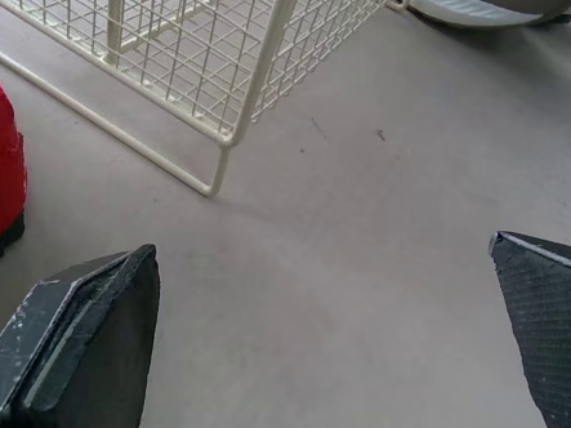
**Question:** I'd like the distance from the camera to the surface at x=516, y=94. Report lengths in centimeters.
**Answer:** 34.6 centimeters.

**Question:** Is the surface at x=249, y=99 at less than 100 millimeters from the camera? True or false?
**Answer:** False.

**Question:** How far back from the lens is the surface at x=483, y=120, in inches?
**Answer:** 12.4 inches.

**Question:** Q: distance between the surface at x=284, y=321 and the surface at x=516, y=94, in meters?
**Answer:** 0.253 meters.

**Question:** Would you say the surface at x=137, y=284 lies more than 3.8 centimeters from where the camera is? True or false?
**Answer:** True.

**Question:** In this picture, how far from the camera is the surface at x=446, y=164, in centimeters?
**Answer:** 27.5 centimeters.

